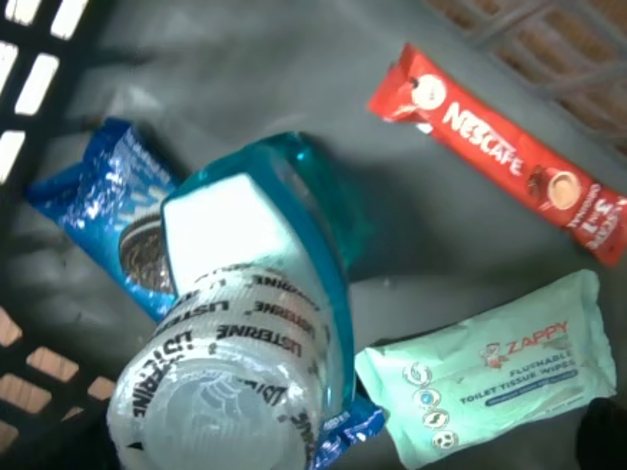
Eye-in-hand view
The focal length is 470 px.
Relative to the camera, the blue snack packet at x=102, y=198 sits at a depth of 20.9 centimetres.
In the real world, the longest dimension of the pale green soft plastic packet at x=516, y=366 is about 11.9 centimetres.
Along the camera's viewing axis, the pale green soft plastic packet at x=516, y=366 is 23.6 centimetres out.
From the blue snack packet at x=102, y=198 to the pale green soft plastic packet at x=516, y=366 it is 21.4 centimetres.
